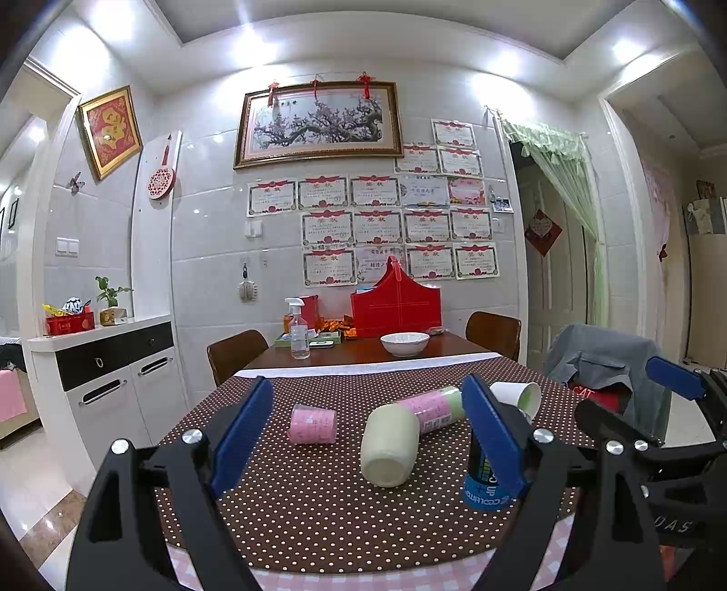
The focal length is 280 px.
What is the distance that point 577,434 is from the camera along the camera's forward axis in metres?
0.31

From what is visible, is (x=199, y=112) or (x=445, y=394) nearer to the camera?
(x=445, y=394)

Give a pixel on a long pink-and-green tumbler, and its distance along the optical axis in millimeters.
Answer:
(432, 408), 405 millimeters

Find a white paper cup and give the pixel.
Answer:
[518, 397]

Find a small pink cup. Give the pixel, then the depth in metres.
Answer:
[313, 425], 0.392 metres

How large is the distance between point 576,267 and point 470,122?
1.40 m

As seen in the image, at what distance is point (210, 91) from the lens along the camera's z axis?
1.27m

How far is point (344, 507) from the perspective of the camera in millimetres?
262

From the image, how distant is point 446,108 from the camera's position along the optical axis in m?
1.41

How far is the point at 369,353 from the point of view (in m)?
0.98

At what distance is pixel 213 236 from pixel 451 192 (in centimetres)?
137.0

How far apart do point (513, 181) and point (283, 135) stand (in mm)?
1423

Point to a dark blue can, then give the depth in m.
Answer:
(484, 473), 0.229 m

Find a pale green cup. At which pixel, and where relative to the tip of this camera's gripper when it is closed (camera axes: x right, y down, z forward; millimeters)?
(390, 446), offset (29, 129, 163)

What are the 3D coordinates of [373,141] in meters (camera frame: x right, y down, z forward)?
(0.042, -0.915, 1.388)

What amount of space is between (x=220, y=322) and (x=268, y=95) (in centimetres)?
141.5

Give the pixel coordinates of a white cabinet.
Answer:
[108, 377]

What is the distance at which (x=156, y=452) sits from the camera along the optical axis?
0.06 m

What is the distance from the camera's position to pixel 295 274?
142.3 cm

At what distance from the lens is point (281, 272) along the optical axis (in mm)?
1416

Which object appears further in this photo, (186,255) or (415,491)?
(186,255)

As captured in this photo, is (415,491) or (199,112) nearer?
(415,491)

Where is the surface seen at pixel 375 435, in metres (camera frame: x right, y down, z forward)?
(0.012, 0.162, 0.320)
